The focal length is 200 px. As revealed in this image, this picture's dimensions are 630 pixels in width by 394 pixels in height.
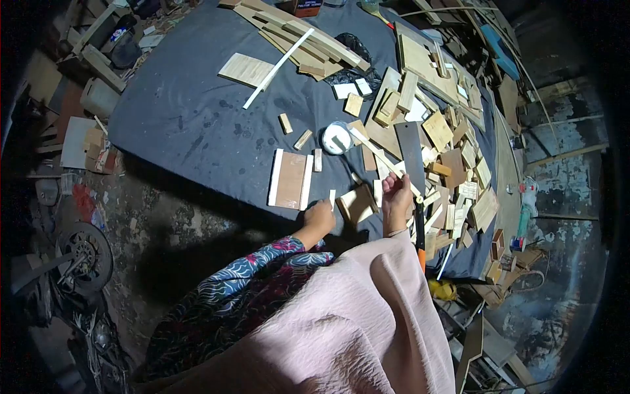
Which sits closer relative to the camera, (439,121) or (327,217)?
(327,217)

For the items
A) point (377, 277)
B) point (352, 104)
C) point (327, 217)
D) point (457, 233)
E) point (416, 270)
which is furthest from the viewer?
point (457, 233)

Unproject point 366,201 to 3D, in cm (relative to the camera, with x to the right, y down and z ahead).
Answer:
(17.8, 0.9, 59.7)

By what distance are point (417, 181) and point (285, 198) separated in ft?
1.42

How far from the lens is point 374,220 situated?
1.974 ft

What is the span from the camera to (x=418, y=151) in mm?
591

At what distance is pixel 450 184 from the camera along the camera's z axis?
64.7cm

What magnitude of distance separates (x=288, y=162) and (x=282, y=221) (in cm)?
77.5

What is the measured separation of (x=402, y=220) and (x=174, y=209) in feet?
4.43

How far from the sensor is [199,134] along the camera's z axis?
1.613ft

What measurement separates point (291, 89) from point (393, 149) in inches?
15.02

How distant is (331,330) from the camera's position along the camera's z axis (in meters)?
0.17

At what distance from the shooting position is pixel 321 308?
205mm

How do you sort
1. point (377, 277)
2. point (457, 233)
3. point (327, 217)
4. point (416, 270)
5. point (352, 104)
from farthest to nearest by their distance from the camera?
point (457, 233) > point (352, 104) > point (327, 217) > point (416, 270) > point (377, 277)

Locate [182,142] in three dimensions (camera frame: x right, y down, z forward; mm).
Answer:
(-358, -160, 478)

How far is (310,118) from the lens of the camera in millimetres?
563

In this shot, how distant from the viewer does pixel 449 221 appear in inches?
25.41

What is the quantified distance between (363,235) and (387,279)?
29.2 centimetres

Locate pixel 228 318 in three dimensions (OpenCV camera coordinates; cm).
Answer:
(-9.2, 14.0, 19.2)

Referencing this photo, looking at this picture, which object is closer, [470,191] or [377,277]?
[377,277]

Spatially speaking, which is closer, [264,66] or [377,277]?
[377,277]

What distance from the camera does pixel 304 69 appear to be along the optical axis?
551mm

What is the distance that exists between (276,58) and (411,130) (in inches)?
19.91
